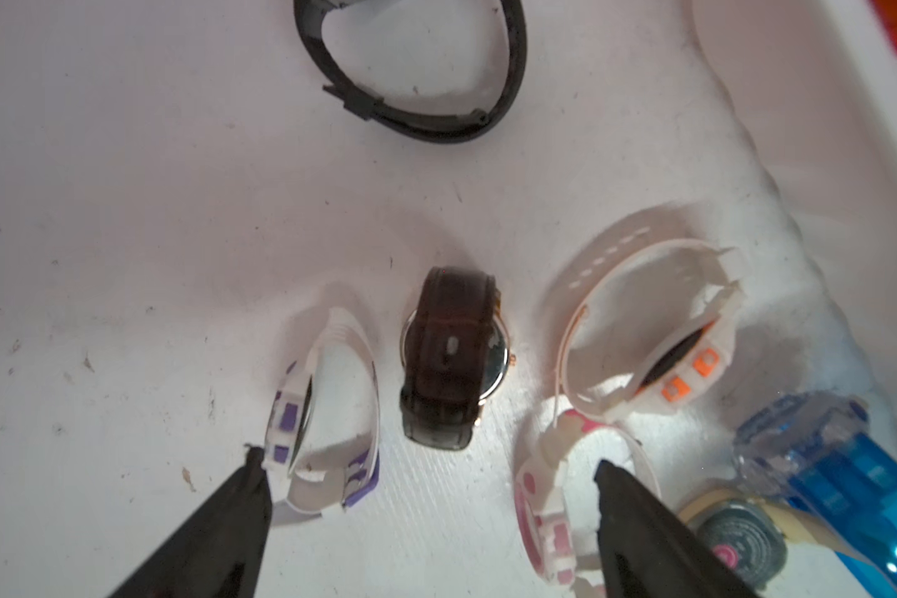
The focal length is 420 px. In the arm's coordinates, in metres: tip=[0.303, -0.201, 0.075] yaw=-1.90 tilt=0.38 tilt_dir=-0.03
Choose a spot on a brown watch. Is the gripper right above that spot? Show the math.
Brown watch: pixel (448, 357)
Where the gripper would land: (447, 376)
Error right in the picture: about 0.004 m
Error up in the picture: about 0.028 m
Picture right, in the arm's axes = (cos(yaw), sin(yaw)) = (cos(-1.90), sin(-1.90)) = (-0.323, -0.946)
Picture up, in the arm's axes = (-sin(yaw), cos(yaw)) = (0.946, -0.323)
Move = error right * picture right + error up * picture up = 0.004 * (-0.323, -0.946) + 0.028 * (0.946, -0.323) = (0.025, -0.013) m
Target = tip + move = (0.303, -0.201) + (0.025, -0.013) = (0.328, -0.214) m
Length of the move = sqrt(0.025^2 + (-0.013)^2) = 0.028 m
Lined up (within 0.02 m)? 0.028 >= 0.02, so no
